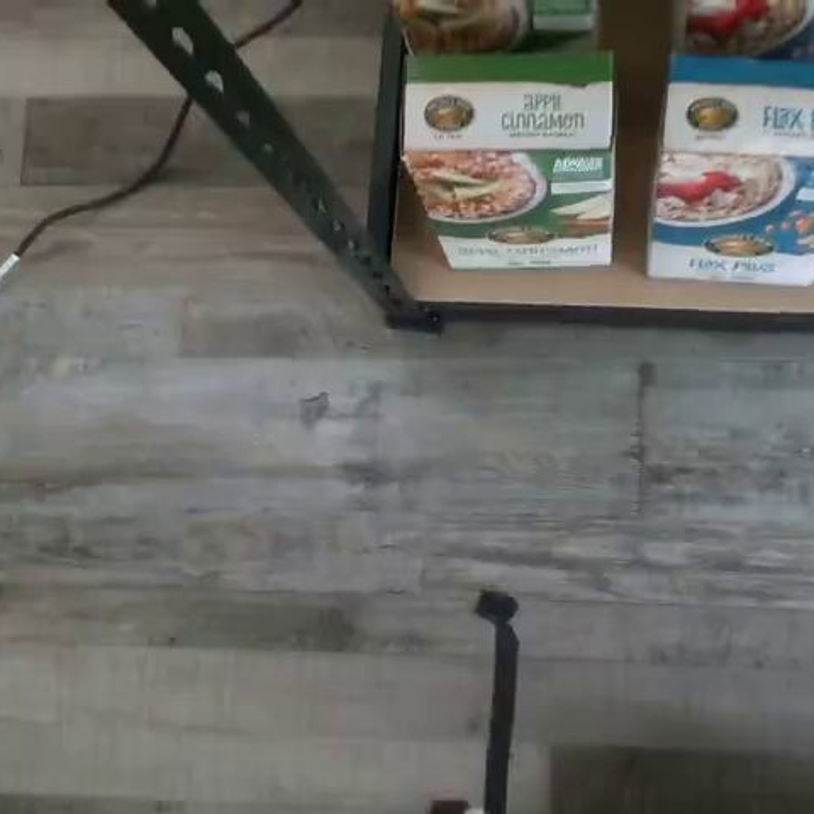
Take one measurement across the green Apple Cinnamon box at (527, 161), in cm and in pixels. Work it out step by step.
Actual size ~ 12.3 cm
Opposite edges: (406, 164), (613, 159)
Size in pixels = sqrt((613 - 406)**2 + (164 - 159)**2) = 207 px
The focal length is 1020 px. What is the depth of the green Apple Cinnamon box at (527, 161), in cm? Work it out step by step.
Distance from the camera = focal length * actual size / size in pixels = 1020 * 12.3 / 207 = 60.6 cm
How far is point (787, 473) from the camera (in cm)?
84.1
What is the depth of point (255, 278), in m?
0.899
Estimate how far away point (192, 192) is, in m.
0.917
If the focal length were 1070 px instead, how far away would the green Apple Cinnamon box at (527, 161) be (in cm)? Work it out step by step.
Distance from the camera = focal length * actual size / size in pixels = 1070 * 12.3 / 207 = 63.6 cm
